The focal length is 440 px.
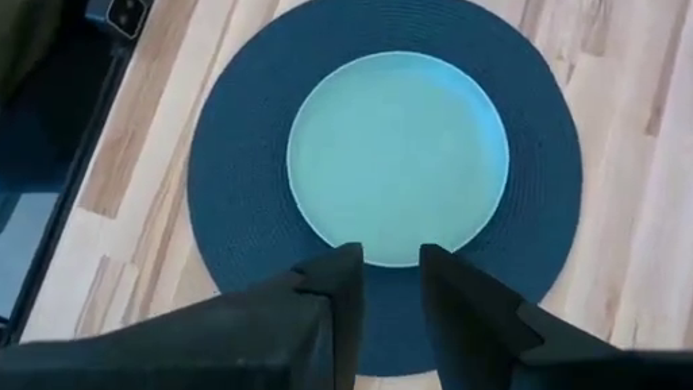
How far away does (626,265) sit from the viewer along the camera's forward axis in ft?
1.281

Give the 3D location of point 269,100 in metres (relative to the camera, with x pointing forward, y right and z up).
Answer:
(0.445, -0.078, 0.096)

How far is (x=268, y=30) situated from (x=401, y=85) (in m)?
0.157

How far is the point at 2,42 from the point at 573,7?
70.3 centimetres

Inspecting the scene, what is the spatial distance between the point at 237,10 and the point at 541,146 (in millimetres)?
343

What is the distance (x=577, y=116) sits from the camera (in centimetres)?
41.3

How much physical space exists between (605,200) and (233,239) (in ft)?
1.166

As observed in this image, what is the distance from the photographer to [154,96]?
1.518 ft

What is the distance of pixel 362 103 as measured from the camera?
0.418m

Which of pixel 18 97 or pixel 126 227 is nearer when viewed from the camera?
pixel 126 227

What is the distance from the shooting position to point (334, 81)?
0.413 meters

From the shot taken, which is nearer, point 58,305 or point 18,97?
point 58,305

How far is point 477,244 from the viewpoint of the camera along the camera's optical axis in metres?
0.404

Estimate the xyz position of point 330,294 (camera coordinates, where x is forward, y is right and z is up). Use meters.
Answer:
(0.074, -0.003, -0.017)

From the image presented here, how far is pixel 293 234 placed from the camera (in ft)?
1.392

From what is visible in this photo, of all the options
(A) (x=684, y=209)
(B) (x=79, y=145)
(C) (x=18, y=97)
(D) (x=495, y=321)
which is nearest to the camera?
(D) (x=495, y=321)

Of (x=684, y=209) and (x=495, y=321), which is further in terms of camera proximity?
(x=684, y=209)

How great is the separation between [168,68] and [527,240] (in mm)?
404

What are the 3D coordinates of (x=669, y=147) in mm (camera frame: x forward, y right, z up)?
(400, 303, 44)

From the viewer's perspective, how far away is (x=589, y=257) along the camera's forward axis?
395 millimetres

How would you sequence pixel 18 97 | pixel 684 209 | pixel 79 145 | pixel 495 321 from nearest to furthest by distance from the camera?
pixel 495 321 < pixel 684 209 < pixel 79 145 < pixel 18 97

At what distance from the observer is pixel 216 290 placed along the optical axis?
0.427 meters

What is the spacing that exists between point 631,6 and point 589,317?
0.307 metres
